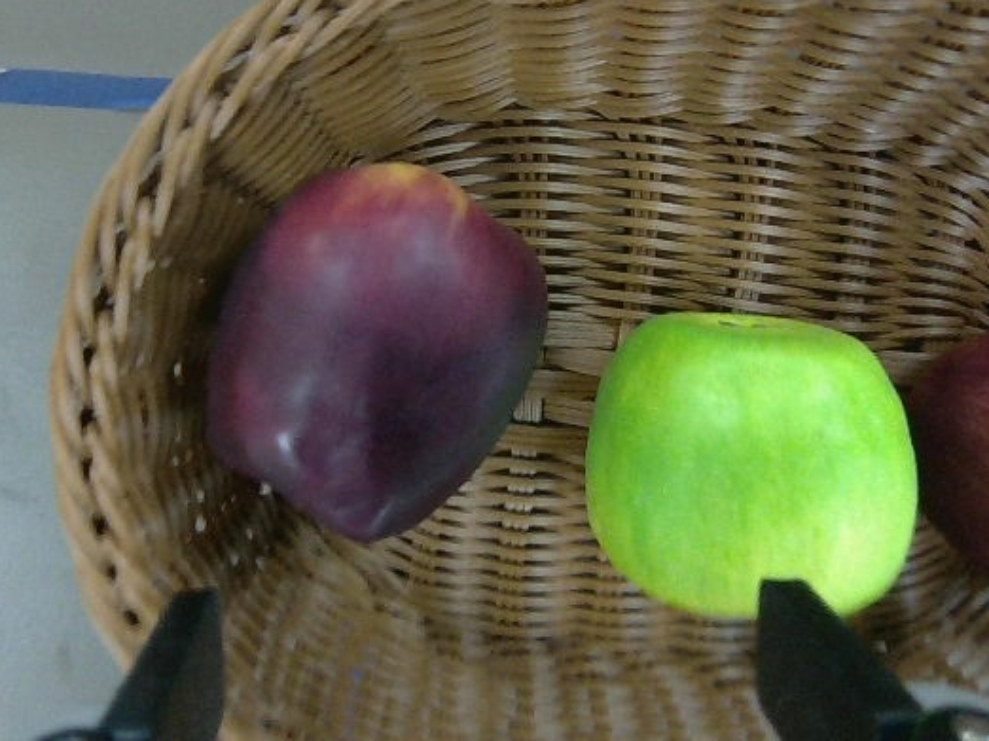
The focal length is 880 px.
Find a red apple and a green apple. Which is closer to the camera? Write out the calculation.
Red apple: pixel (965, 400), depth ≈ 24.2 cm
Green apple: pixel (749, 446), depth ≈ 20.5 cm
Comparison: 20.5 < 24.2
Closer: green apple
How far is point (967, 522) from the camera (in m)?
0.24
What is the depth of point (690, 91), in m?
0.25
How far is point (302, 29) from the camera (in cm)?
19.3
